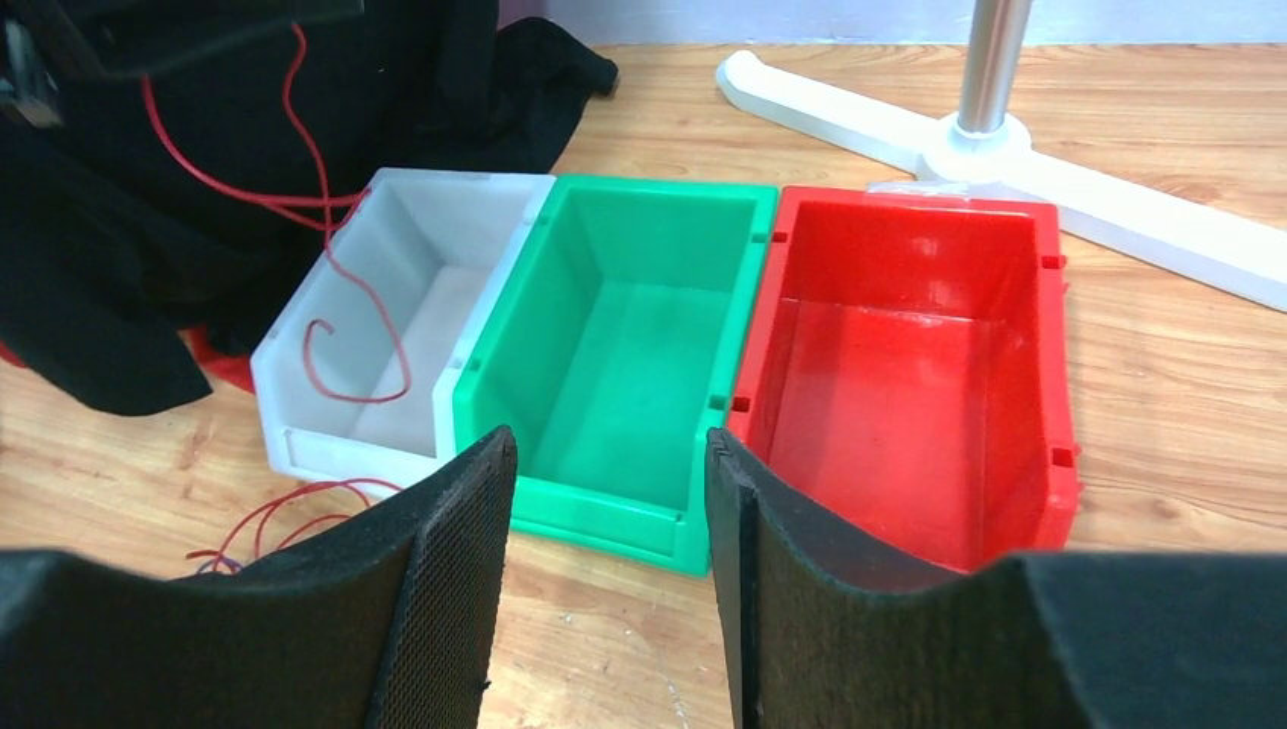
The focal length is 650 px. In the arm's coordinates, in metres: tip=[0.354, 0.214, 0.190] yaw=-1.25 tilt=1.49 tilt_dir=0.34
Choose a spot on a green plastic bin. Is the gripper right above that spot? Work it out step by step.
Green plastic bin: pixel (601, 368)
Going straight down, the gripper lands at: (702, 631)
Offset right in the picture ≈ -0.049 m
Offset up in the picture ≈ 0.144 m
Picture right, in the arm's axes = (cos(yaw), sin(yaw)) = (cos(-1.25), sin(-1.25)) = (0.315, -0.949)
Picture up, in the arm's axes = (-sin(yaw), cos(yaw)) = (0.949, 0.315)
Move = offset right × picture right + offset up × picture up = -0.049 × (0.315, -0.949) + 0.144 × (0.949, 0.315) = (0.121, 0.092) m
New position = tip + move = (0.354, 0.214) + (0.121, 0.092) = (0.475, 0.306) m
Distance to move = √(0.121² + 0.092²) = 0.152 m
Lined up (within 0.02 m)? 0.152 ≥ 0.02, so no
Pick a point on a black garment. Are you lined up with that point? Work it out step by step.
Black garment: pixel (140, 257)
Going straight down, the gripper lands at: (702, 631)
Offset right in the picture ≈ -0.232 m
Offset up in the picture ≈ 0.137 m
Picture right, in the arm's axes = (cos(yaw), sin(yaw)) = (cos(-1.25), sin(-1.25)) = (0.315, -0.949)
Picture up, in the arm's axes = (-sin(yaw), cos(yaw)) = (0.949, 0.315)
Move = offset right × picture right + offset up × picture up = -0.232 × (0.315, -0.949) + 0.137 × (0.949, 0.315) = (0.057, 0.263) m
New position = tip + move = (0.354, 0.214) + (0.057, 0.263) = (0.411, 0.477) m
Distance to move = √(0.057² + 0.263²) = 0.269 m
Lined up (within 0.02 m)? 0.269 ≥ 0.02, so no
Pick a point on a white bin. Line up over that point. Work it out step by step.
White bin: pixel (431, 239)
Going straight down, the gripper lands at: (702, 631)
Offset right in the picture ≈ -0.160 m
Offset up in the picture ≈ 0.240 m
Picture right, in the arm's axes = (cos(yaw), sin(yaw)) = (cos(-1.25), sin(-1.25)) = (0.315, -0.949)
Picture up, in the arm's axes = (-sin(yaw), cos(yaw)) = (0.949, 0.315)
Move = offset right × picture right + offset up × picture up = -0.160 × (0.315, -0.949) + 0.240 × (0.949, 0.315) = (0.177, 0.227) m
New position = tip + move = (0.354, 0.214) + (0.177, 0.227) = (0.531, 0.441) m
Distance to move = √(0.177² + 0.227²) = 0.288 m
Lined up before moving (within 0.02 m)? 0.288 ≥ 0.02, so no
